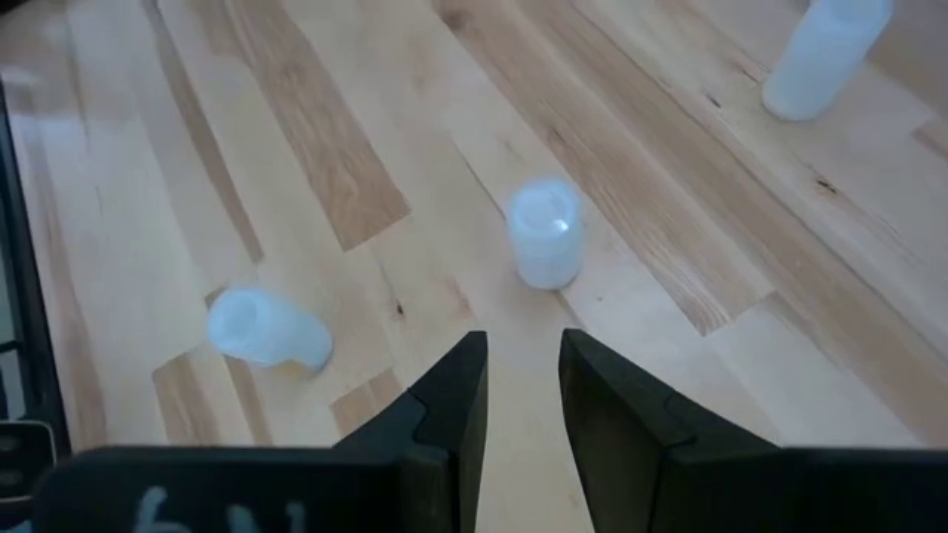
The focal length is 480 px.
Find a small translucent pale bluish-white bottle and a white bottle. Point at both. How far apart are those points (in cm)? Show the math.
Small translucent pale bluish-white bottle: pixel (544, 224), depth ≈ 20.2 cm
White bottle: pixel (840, 27), depth ≈ 21.3 cm
Offset in the image plane ≈ 16.2 cm
Depth offset = 21.3 − 20.2 = 1.1 cm
Straight-line distance = √(offset in the image plane² + depth offset²) = √(16.2² + 1.1²) = 16.2 cm
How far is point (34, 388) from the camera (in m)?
0.282
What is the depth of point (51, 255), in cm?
32.6
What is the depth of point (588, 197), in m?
0.272
